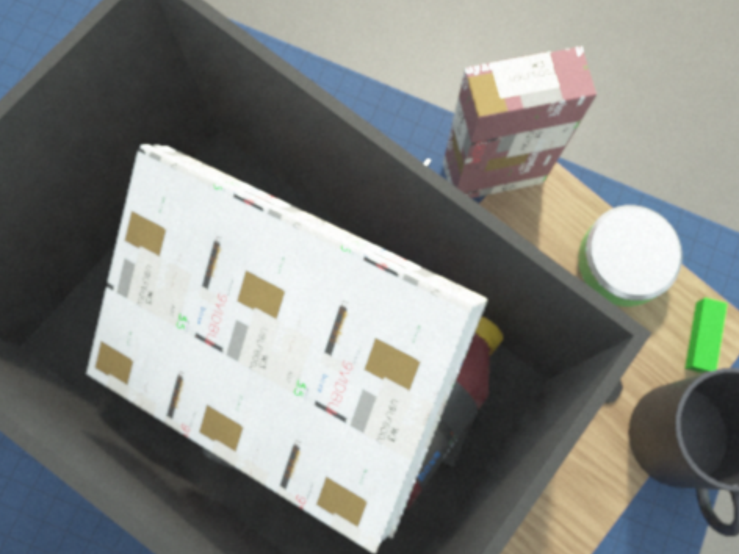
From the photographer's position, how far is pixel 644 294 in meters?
0.62

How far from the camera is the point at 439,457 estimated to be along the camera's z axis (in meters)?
0.50

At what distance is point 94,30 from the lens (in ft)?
1.55

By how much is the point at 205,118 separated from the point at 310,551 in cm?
36.9

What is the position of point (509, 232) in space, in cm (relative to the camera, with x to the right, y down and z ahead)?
(8.3, -2.6, 43.6)

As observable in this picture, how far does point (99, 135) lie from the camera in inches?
21.39

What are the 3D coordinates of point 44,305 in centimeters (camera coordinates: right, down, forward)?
(-26.0, 2.4, 62.9)

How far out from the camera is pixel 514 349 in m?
0.62

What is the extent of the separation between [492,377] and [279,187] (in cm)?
25.1

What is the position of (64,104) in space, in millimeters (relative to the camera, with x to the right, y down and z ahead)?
(-188, -107, 492)

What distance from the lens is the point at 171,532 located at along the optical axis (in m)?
0.42

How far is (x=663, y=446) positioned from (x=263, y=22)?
1.35 meters

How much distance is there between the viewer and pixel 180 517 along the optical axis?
467 mm

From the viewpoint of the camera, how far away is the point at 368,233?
63.0 cm

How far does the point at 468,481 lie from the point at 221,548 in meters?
0.23

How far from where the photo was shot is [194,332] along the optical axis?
436mm
